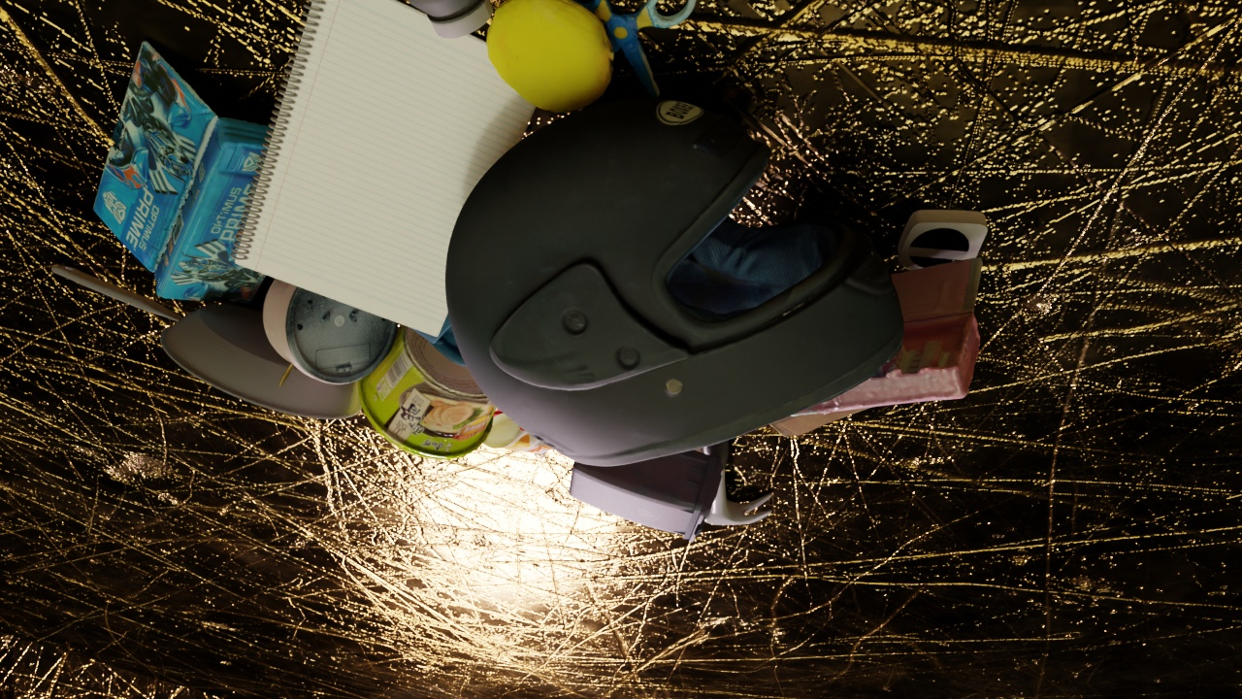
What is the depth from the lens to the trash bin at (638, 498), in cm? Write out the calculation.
Opposite edges: (569, 492), (721, 474)
Actual size parallel to the image plane ~ 17.5 cm
Apparent size = sqrt((721 - 569)**2 + (492 - 474)**2) = 153 px
Focal length ~ 890 px
Depth = focal length * actual size / apparent size = 890 * 17.5 / 153 = 101.8 cm
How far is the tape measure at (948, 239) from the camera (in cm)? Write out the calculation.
Opposite edges: (899, 239), (984, 239)
Actual size parallel to the image plane ~ 7.1 cm
Apparent size = 984 - 899 = 85 px
Depth = focal length * actual size / apparent size = 890 * 7.1 / 85 = 74.3 cm
